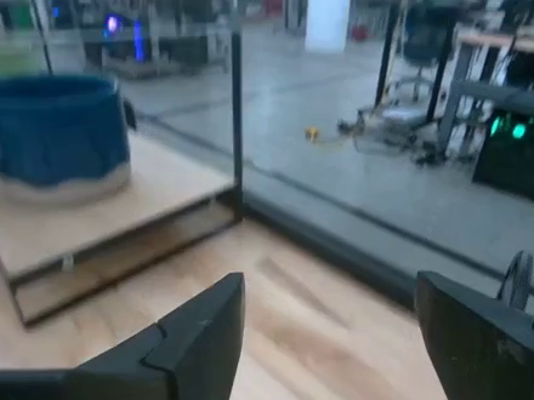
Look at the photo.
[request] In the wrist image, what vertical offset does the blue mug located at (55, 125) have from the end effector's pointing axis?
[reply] 0.7 in up
